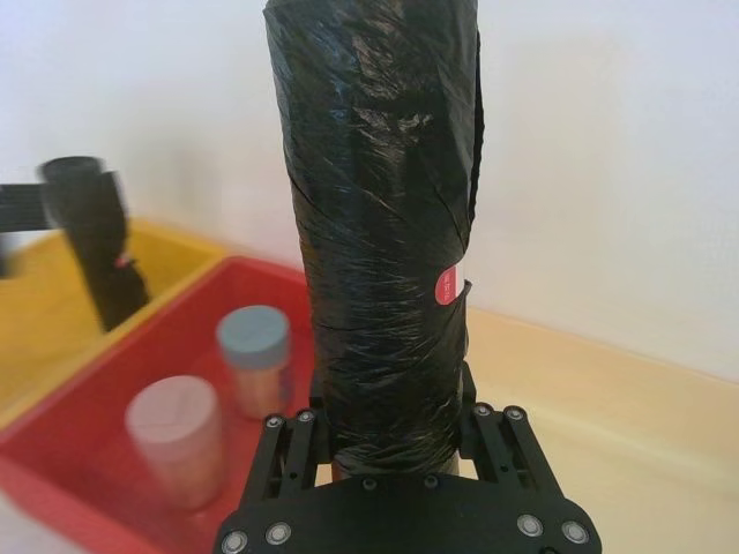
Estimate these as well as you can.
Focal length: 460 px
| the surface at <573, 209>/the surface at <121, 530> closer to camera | the surface at <121, 530> |
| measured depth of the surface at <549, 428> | 37.1 cm |
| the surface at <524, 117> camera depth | 29.0 cm |
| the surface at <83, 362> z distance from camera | 31.1 cm |
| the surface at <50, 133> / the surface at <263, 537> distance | 53.7 cm |
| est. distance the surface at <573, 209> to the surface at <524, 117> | 7.1 cm |
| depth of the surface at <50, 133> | 47.9 cm |
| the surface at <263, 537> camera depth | 9.9 cm |
